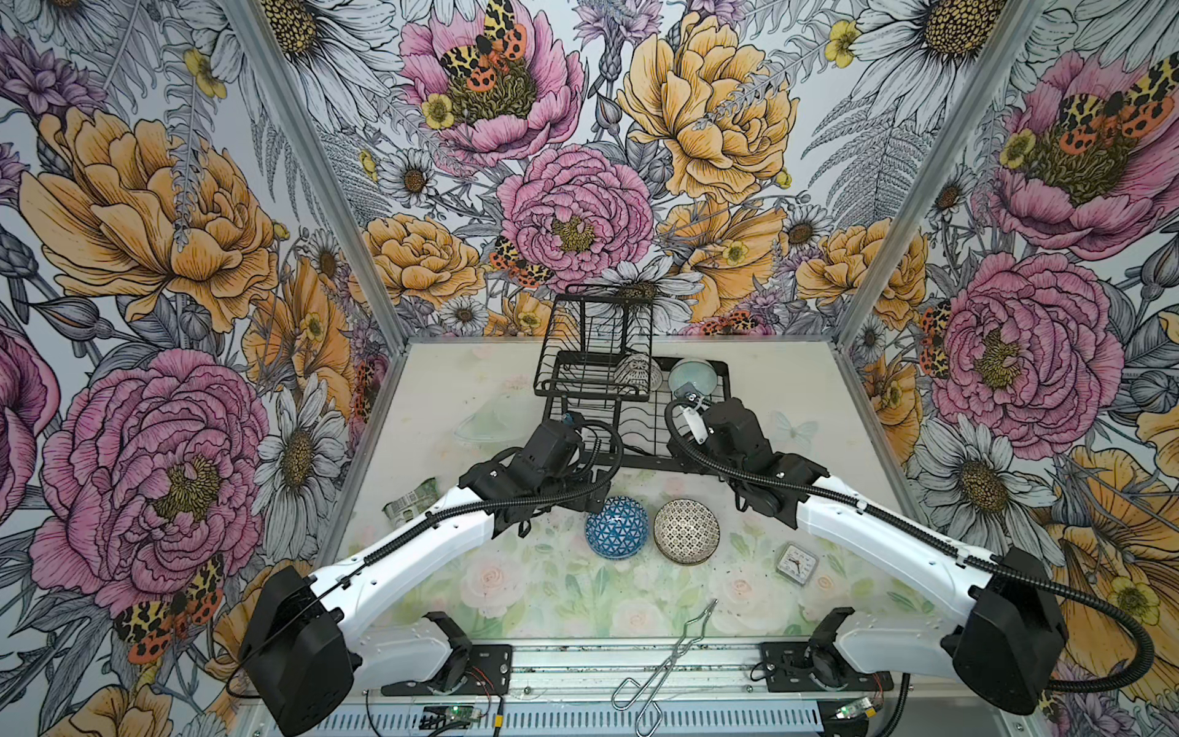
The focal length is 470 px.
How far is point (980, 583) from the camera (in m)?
0.43
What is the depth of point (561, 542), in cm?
89.3
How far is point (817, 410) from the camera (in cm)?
110.0
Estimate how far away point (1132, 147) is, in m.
0.59
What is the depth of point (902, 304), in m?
1.04
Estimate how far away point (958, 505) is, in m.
0.89
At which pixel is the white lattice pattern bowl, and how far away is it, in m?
(647, 375), 0.835 m
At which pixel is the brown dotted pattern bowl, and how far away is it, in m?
(687, 532), 0.876 m
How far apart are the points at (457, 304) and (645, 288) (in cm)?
48.0
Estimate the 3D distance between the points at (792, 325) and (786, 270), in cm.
19.5
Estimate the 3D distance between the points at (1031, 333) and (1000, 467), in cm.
23.1
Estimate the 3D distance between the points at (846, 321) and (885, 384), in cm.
20.2
